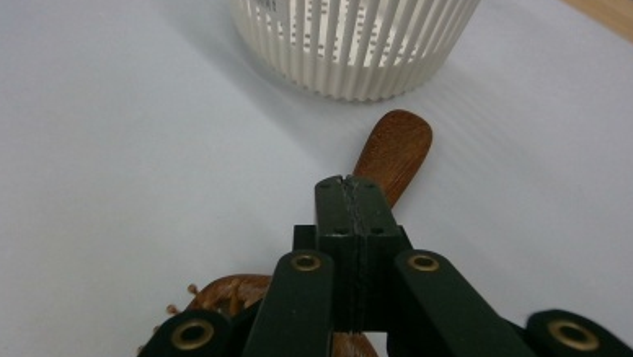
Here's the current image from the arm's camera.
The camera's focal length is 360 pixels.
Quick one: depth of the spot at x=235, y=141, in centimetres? Roughly 19 centimetres
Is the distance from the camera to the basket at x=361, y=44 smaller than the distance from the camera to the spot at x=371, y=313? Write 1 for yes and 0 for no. 0
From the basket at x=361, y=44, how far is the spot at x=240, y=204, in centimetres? Roughly 10 centimetres
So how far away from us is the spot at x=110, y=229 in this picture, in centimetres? Roughly 16 centimetres
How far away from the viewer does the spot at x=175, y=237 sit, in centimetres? Roughly 16 centimetres
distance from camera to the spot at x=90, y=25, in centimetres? Roughly 22 centimetres
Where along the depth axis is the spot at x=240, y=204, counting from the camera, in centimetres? Roughly 17 centimetres
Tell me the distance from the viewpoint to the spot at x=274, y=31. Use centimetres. Roughly 18 centimetres
